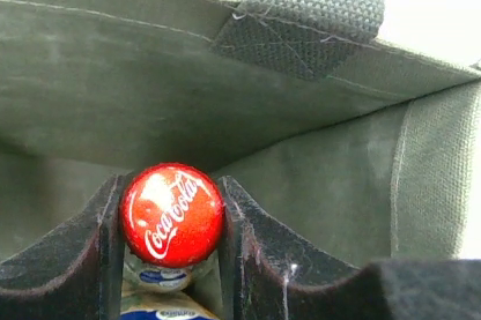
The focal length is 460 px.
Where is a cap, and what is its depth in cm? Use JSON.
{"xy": [172, 203], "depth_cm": 11.2}
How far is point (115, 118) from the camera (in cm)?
24.6
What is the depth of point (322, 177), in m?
0.198
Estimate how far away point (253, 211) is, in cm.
10.8
